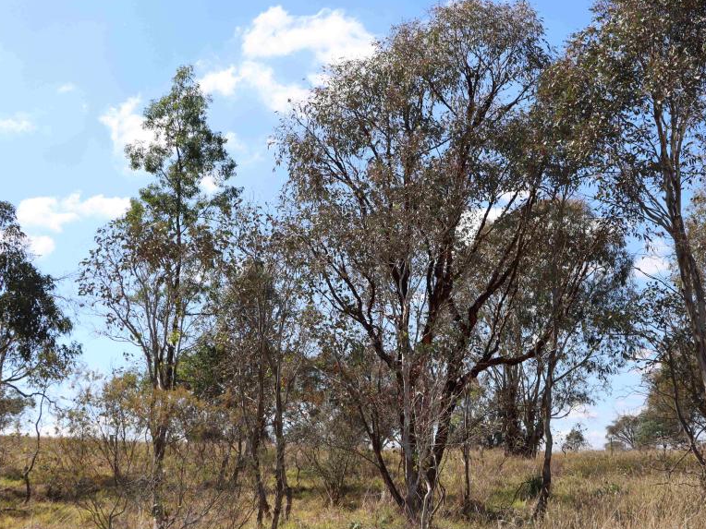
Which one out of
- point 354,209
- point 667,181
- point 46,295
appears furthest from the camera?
point 46,295

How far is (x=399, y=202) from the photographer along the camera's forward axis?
44.0 feet

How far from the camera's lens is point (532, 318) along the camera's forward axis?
1711 cm

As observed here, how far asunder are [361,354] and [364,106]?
5.16 m

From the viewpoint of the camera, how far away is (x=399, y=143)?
14697 mm

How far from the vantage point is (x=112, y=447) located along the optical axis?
12.2m

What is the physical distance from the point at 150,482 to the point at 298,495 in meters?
7.78

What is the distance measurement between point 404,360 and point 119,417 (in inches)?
183

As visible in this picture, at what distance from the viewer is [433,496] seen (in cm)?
1422

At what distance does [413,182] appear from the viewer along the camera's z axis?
44.5ft

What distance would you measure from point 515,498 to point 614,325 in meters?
5.15

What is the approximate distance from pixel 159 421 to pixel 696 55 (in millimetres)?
10323

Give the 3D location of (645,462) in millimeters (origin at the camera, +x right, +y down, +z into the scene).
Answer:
(7987, 5405, 19904)

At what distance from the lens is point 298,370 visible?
1513 centimetres

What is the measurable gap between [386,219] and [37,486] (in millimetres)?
15026

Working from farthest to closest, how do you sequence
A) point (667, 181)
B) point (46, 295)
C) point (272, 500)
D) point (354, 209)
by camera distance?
point (46, 295)
point (272, 500)
point (354, 209)
point (667, 181)

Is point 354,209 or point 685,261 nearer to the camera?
point 685,261

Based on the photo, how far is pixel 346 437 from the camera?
1586cm

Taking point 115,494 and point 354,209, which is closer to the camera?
point 115,494

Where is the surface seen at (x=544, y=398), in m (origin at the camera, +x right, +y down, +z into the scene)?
(4.17, 2.91, 15.99)

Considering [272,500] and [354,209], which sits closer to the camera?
[354,209]

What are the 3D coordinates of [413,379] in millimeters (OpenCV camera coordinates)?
(1052, 1997, 12883)

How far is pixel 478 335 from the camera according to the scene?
55.5 ft
